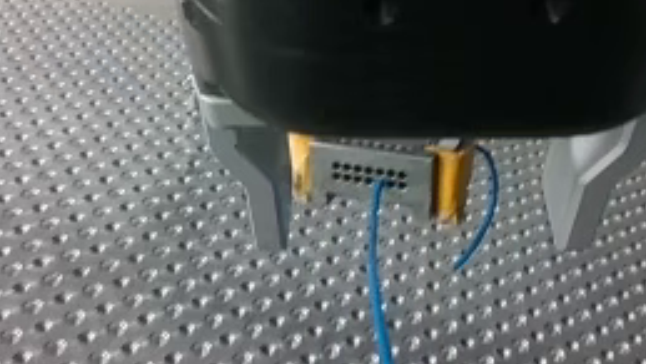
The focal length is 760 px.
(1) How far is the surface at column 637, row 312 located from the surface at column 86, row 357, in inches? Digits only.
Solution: 12.3
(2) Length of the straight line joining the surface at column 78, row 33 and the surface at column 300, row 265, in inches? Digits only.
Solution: 11.9
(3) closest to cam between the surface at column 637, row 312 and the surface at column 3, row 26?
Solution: surface at column 637, row 312
